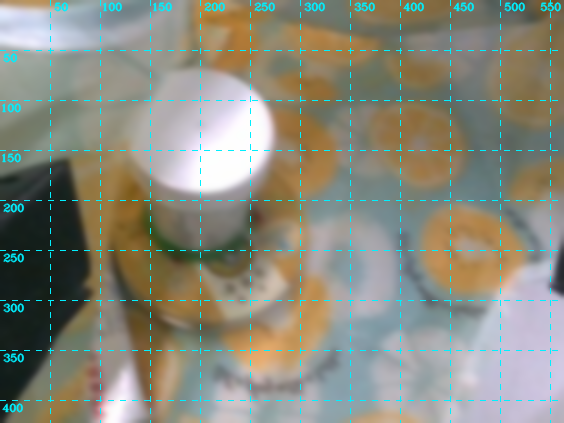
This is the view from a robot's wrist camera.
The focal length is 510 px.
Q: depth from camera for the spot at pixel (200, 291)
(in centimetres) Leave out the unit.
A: 17.4
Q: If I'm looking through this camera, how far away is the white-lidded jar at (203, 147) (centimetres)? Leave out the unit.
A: 13.7
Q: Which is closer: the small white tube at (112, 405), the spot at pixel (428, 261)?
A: small white tube at (112, 405)
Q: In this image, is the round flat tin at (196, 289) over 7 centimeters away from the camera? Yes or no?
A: Yes.
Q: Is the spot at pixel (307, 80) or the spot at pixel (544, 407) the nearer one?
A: spot at pixel (544, 407)
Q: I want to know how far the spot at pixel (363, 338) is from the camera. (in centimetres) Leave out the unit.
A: 19.8
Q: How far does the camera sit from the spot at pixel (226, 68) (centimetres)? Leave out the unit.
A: 25.1
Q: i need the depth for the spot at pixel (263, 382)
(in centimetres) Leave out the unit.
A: 18.4
